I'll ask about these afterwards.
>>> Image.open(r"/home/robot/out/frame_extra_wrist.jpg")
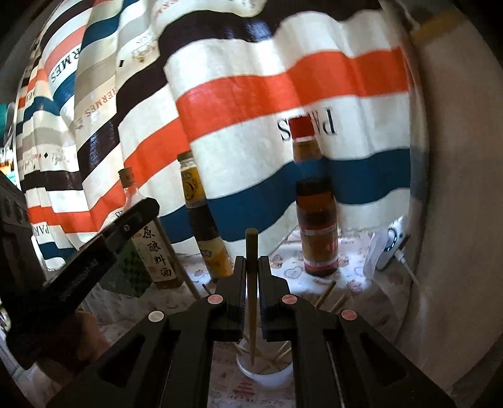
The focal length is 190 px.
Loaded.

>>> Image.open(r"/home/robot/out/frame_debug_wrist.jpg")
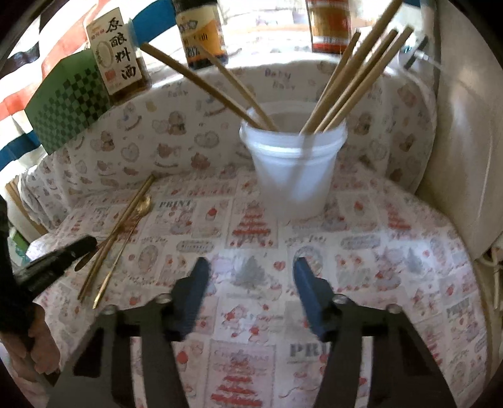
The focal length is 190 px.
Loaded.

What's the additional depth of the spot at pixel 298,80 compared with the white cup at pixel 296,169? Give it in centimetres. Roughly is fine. ~4 cm
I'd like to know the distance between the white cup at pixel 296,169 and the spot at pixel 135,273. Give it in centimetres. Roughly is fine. ~20 cm
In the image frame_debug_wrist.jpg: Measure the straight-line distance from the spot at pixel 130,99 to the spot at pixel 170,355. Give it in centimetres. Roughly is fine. ~30 cm
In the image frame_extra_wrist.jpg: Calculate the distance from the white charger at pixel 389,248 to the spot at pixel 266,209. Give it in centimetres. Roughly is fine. ~21 cm
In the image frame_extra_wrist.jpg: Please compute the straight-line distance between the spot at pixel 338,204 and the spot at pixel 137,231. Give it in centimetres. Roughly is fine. ~25 cm
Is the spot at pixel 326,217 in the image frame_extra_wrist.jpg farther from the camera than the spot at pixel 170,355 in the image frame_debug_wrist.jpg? yes
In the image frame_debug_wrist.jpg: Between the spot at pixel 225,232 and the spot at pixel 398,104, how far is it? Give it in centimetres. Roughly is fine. ~29 cm
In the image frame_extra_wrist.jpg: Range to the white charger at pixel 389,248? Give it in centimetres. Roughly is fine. ~25 cm
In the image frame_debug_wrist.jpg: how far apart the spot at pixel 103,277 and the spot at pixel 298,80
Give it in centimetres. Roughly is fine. ~35 cm
